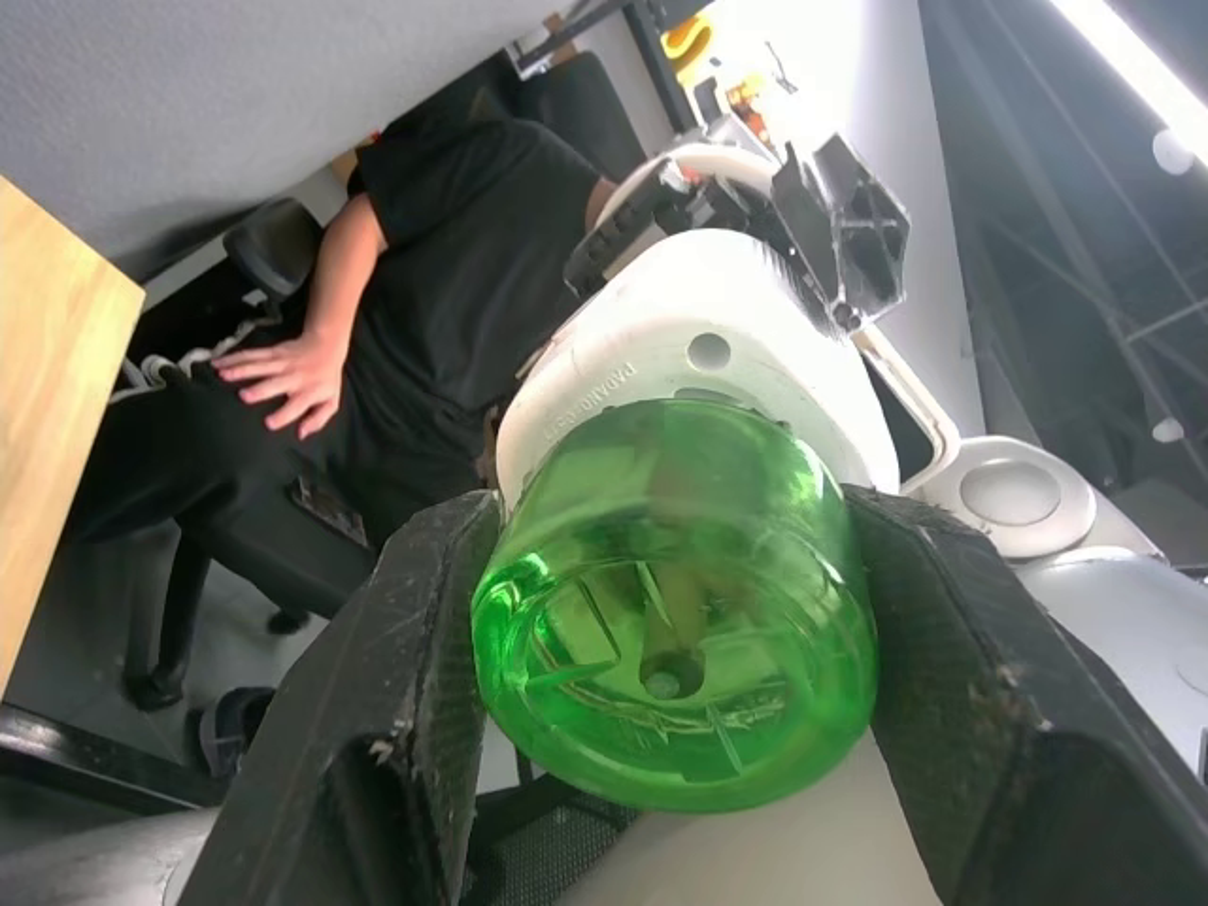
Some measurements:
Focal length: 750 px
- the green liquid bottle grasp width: 3.9 centimeters.
